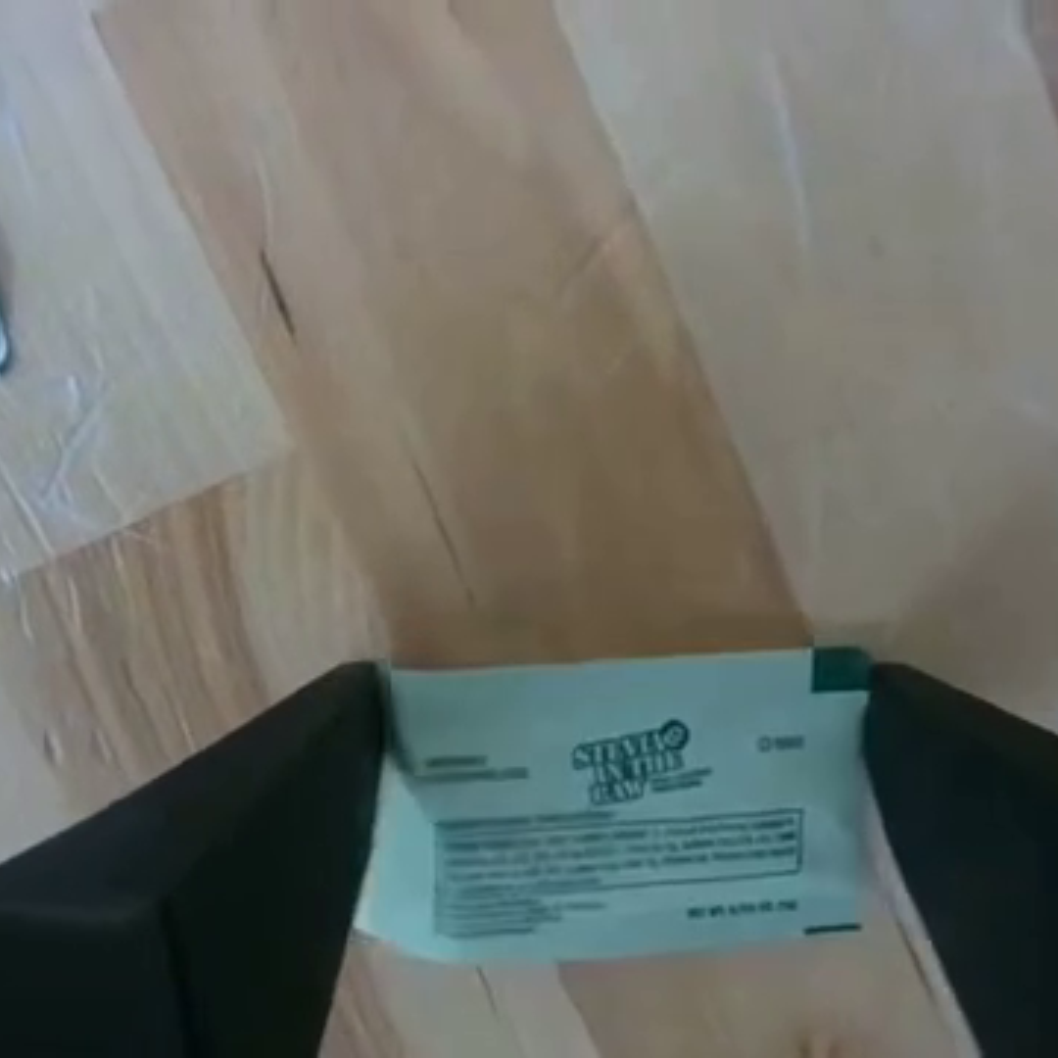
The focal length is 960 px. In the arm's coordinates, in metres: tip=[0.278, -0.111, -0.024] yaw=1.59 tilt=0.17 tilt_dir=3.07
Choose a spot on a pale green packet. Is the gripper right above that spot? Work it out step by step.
Pale green packet: pixel (618, 839)
Spot straight below the gripper: (628, 703)
Error right in the picture ≈ -0.003 m
Error up in the picture ≈ -0.005 m
Picture right, in the arm's axes = (cos(yaw), sin(yaw)) = (cos(1.59), sin(1.59)) = (-0.019, 1.000)
Picture up, in the arm's axes = (-sin(yaw), cos(yaw)) = (-1.000, -0.019)
Move = error right × picture right + error up × picture up = -0.003 × (-0.019, 1.000) + (-0.005) × (-1.000, -0.019) = (0.005, -0.003) m
New position = tip + move = (0.278, -0.111) + (0.005, -0.003) = (0.283, -0.114) m
Length of the move = √(0.005² + (-0.003)²) = 0.006 m
Lined up (within 0.02 m)? 0.006 < 0.02, so yes
